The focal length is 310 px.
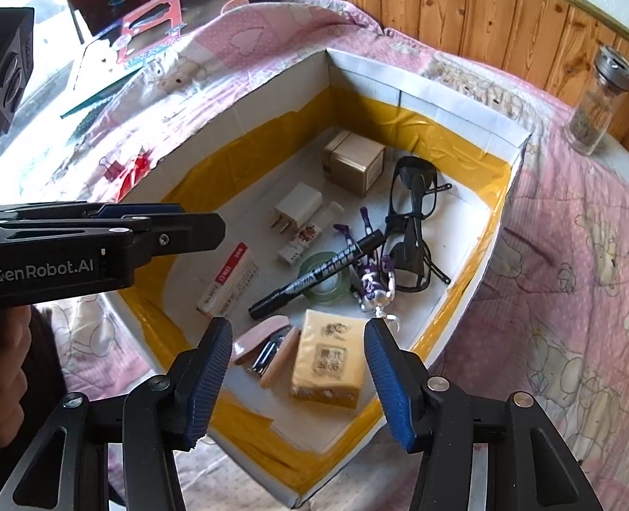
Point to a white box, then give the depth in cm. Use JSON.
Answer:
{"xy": [458, 113], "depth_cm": 23.3}

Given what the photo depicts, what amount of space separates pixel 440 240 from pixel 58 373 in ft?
1.364

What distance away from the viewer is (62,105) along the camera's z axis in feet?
1.500

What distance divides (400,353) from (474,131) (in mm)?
232

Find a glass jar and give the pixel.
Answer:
(601, 108)

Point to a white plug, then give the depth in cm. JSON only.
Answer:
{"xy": [297, 209], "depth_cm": 29.9}

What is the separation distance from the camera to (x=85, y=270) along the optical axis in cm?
7.1

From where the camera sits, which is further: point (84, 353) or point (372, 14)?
point (372, 14)

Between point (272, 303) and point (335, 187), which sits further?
point (335, 187)

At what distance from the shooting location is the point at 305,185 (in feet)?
1.028

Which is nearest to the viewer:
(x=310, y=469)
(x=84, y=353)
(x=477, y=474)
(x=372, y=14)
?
(x=310, y=469)

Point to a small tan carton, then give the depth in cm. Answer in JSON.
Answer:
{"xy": [356, 162], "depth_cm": 28.7}

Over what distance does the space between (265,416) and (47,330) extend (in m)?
0.260

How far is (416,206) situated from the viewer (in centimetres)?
28.0

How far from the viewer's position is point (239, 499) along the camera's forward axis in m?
0.194

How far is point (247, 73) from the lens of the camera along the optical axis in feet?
1.555

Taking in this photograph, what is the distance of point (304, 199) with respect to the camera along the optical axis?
305mm

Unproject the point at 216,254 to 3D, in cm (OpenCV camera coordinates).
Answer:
(-10.2, -0.1, 30.7)

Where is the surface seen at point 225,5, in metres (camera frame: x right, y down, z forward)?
(-0.175, -0.517, 0.453)

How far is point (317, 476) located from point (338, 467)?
1.7cm

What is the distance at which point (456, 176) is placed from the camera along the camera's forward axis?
294 mm
